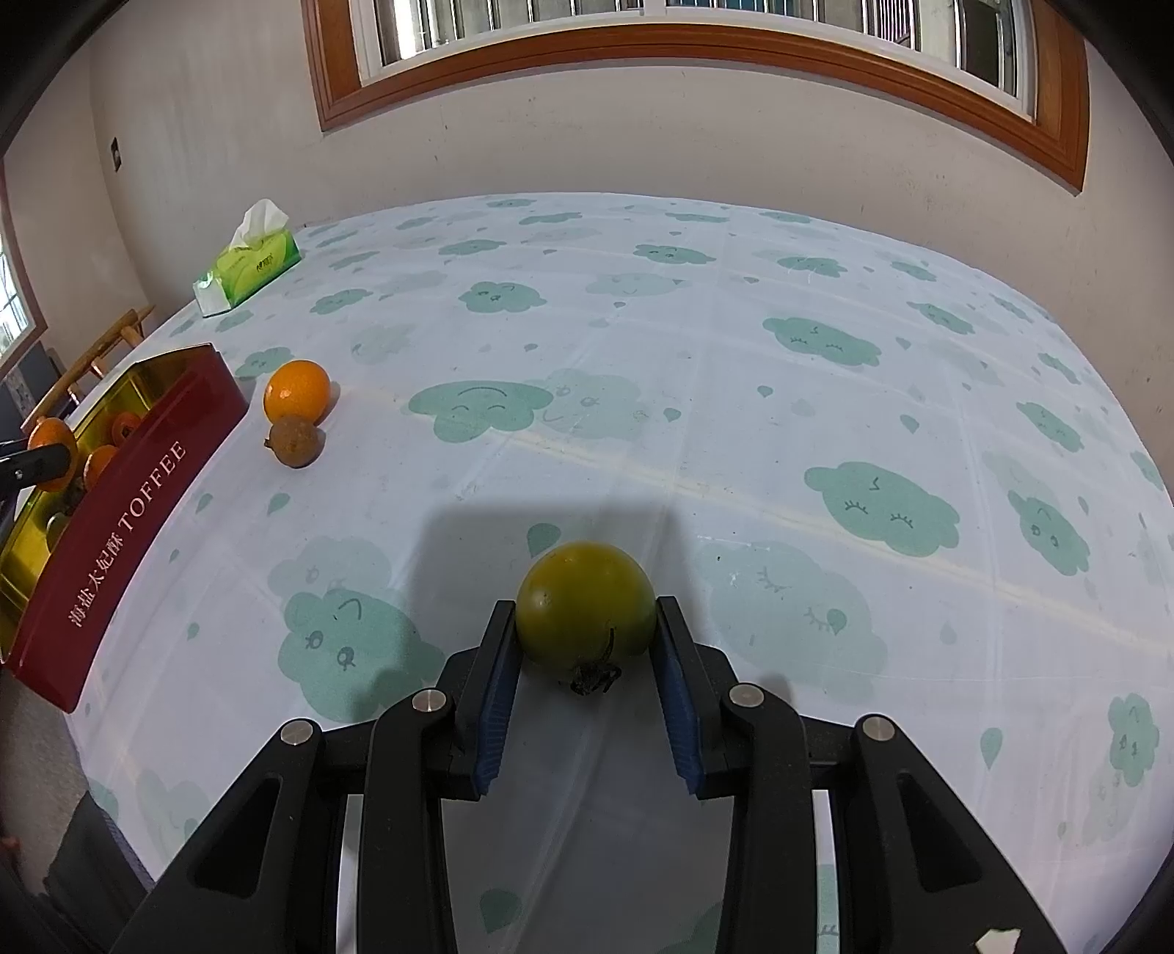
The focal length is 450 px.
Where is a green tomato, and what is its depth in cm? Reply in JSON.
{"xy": [585, 615], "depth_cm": 9.9}
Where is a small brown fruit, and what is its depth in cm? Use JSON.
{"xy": [296, 441], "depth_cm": 17.1}
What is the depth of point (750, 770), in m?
0.06
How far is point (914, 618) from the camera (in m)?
0.12
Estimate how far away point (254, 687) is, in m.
0.11
